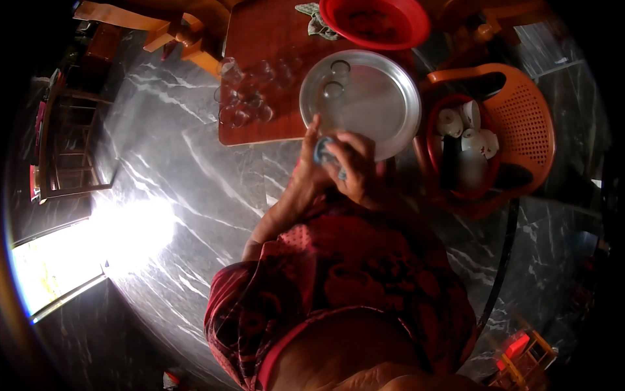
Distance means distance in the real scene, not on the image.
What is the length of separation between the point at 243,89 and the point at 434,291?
0.63 meters

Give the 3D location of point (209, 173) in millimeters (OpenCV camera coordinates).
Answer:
(-590, -126, 1040)

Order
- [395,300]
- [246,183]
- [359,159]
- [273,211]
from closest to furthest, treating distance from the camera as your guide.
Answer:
[395,300] → [359,159] → [273,211] → [246,183]

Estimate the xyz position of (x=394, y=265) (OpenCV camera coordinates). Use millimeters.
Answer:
(113, 96, 249)

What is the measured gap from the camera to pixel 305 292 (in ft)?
0.70

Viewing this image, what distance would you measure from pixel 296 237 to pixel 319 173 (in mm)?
116

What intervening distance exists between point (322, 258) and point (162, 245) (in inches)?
58.34

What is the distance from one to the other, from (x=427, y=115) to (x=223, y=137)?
0.61 metres

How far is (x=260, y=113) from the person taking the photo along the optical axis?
0.50 meters

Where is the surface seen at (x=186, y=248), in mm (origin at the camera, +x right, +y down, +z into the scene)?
(-855, 361, 1134)

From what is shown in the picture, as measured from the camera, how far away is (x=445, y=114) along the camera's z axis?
492mm

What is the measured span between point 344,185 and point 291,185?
9.5 cm

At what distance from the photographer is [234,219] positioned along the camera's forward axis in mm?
1056

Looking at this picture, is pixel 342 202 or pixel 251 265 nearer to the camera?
pixel 251 265

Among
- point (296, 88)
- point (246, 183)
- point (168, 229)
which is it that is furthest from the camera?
point (168, 229)

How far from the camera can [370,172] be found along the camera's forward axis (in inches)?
12.32

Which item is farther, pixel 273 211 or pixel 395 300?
pixel 273 211

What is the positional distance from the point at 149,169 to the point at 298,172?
145.2cm

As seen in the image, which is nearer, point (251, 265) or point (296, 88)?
point (251, 265)

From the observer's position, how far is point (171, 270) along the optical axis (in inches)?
46.43

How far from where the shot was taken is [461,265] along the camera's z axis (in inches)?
39.42

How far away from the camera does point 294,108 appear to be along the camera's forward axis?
500 mm

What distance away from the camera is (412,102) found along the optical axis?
442 mm
